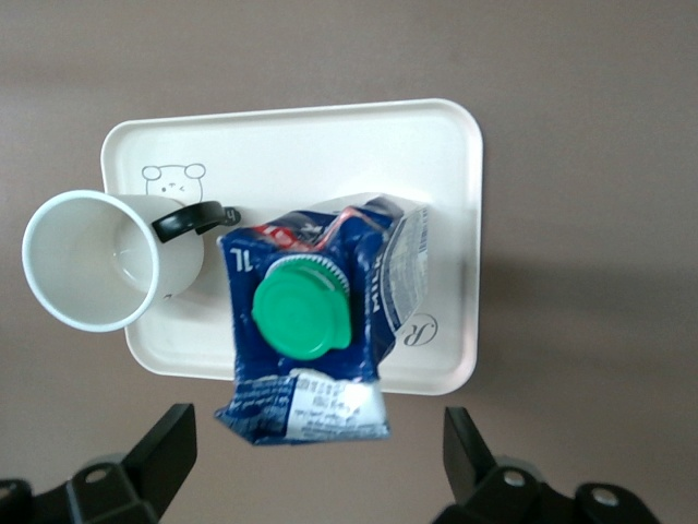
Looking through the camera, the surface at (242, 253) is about 14.7 cm away.
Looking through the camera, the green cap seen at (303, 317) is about 13.4 cm away.
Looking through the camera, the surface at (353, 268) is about 14.0 cm away.
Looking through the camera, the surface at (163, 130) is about 34.5 cm away.
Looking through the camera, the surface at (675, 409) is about 30.3 cm away.
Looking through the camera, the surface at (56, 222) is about 28.5 cm away.
